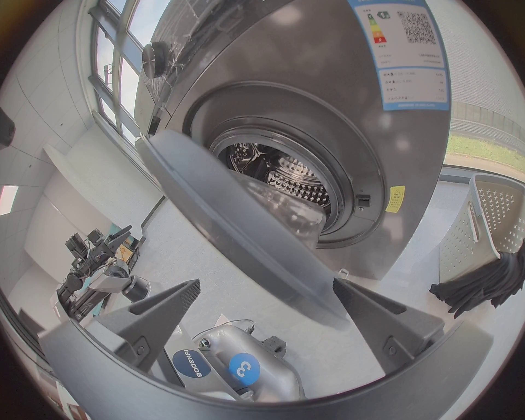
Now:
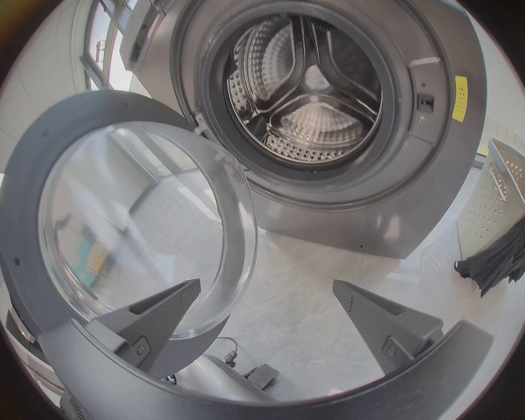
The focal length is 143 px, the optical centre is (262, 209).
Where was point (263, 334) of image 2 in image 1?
[265, 333]
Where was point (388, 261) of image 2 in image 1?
[365, 280]
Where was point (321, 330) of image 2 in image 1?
[308, 331]
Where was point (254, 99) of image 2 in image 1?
[255, 143]
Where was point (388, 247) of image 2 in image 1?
[361, 271]
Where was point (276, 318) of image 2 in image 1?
[275, 321]
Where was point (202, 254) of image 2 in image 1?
[216, 268]
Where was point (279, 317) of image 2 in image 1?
[277, 320]
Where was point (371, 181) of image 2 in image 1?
[333, 234]
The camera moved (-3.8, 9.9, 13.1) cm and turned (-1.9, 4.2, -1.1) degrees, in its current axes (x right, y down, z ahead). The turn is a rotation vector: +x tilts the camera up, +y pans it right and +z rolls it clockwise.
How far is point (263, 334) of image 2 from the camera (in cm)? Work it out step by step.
Same point in image 1: (265, 333)
Lens distortion: too large to triangulate
Depth by eye ~ 37.3 cm
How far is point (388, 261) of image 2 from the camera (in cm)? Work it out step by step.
Same point in image 1: (365, 280)
Lens distortion: too large to triangulate
Depth by eye ~ 33.5 cm
